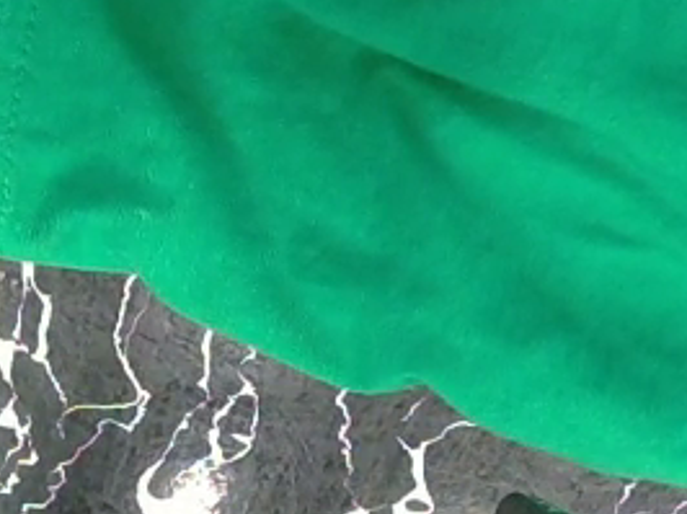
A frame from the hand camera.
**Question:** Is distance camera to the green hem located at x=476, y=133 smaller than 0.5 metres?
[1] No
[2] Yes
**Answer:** 2

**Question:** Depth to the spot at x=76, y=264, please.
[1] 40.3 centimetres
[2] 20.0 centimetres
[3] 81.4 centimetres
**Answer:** 2

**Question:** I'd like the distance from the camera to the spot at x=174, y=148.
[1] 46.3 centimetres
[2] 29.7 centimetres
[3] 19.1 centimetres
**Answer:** 3

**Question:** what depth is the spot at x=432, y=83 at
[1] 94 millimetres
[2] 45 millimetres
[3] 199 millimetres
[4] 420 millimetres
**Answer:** 3

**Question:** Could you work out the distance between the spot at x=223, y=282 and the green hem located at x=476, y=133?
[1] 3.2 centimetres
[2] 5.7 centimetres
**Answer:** 2

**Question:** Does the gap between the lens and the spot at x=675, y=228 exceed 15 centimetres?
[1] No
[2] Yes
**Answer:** 2

